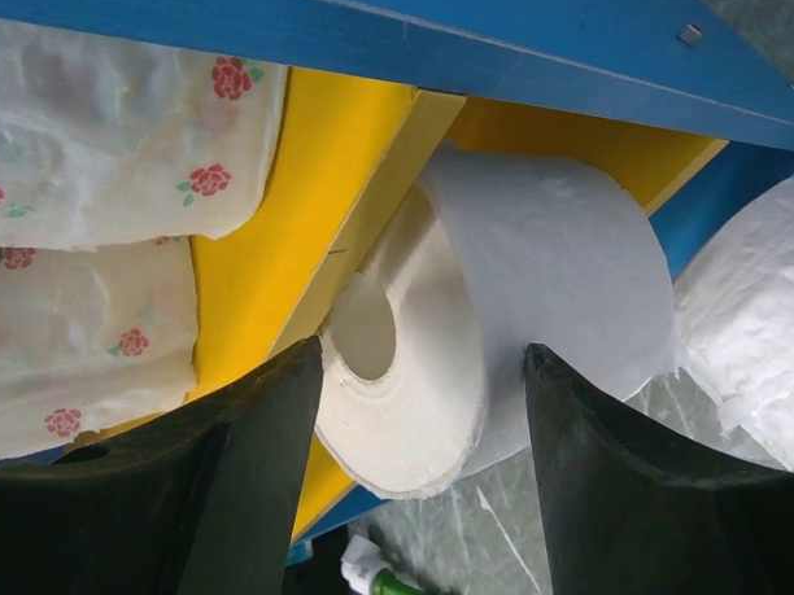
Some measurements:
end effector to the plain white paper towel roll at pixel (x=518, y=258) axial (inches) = 0.7
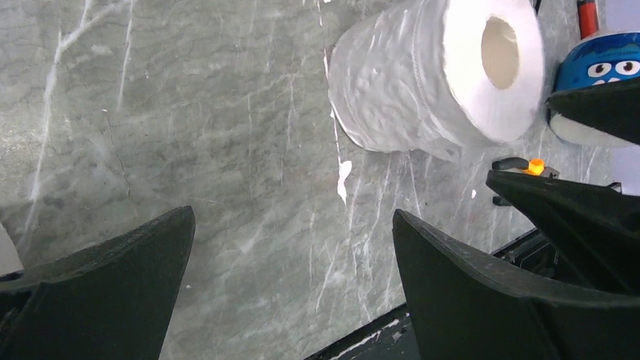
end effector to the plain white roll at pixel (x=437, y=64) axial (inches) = 3.0
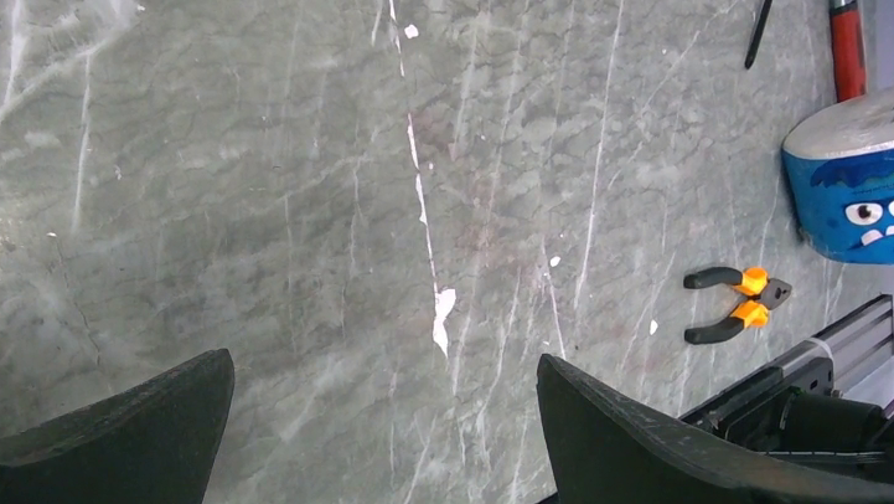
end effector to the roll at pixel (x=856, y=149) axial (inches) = 9.9
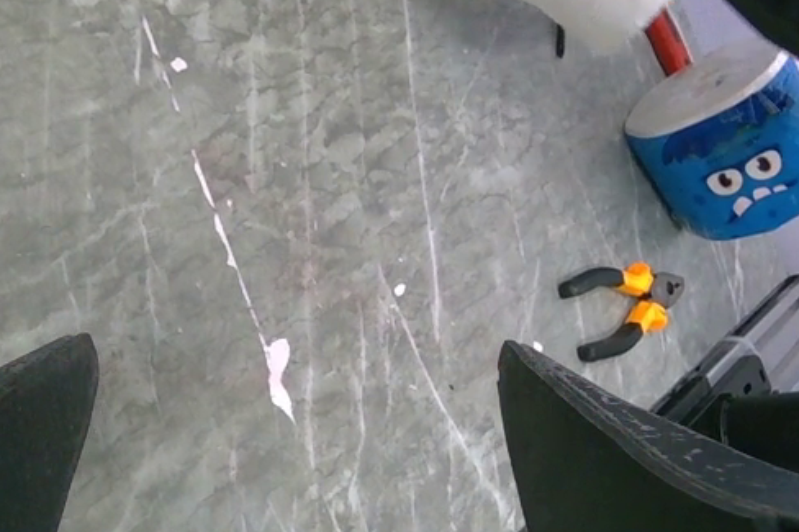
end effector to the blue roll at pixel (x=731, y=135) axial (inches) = 11.2
